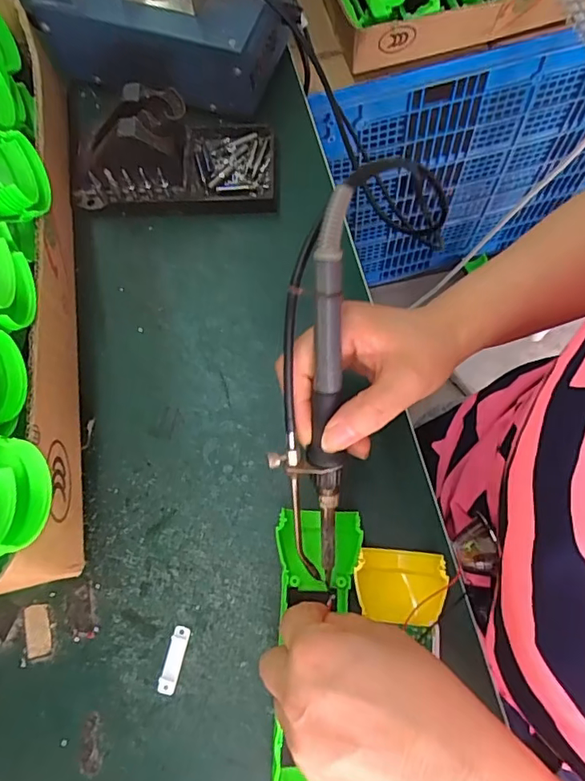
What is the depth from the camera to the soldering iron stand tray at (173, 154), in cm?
39.6
